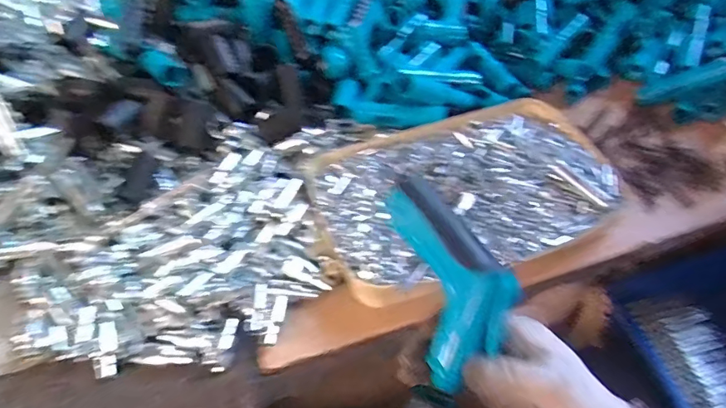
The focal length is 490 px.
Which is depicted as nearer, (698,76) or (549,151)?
(549,151)

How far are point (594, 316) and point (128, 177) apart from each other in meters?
0.807

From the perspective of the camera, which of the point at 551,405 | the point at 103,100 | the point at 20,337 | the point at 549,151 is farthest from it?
the point at 103,100

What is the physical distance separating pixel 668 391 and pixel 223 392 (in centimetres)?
55.8

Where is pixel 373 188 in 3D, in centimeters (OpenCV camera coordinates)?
(1.4, -1.7, 55.2)

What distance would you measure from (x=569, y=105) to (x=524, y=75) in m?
0.091

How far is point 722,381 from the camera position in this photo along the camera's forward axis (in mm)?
648

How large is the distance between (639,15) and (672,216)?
37.8 centimetres

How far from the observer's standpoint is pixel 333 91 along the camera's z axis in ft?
2.346

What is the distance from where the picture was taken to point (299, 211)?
557 millimetres

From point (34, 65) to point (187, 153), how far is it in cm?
26.1

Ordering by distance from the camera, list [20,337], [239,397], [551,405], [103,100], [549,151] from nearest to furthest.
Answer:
[551,405], [239,397], [20,337], [549,151], [103,100]

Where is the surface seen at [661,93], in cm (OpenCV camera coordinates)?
(48.0, -17.7, 74.0)

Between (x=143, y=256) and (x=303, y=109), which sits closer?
(x=143, y=256)

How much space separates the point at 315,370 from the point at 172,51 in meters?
0.499

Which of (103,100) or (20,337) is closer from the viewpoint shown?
(20,337)

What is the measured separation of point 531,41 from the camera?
736 millimetres

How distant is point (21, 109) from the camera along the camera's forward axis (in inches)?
28.29

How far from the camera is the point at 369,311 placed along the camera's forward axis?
490mm

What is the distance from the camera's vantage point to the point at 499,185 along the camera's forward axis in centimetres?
54.7

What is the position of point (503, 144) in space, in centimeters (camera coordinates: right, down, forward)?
(18.1, -7.6, 60.9)

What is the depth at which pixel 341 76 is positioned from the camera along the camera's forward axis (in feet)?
2.331

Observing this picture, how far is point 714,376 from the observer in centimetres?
65.0
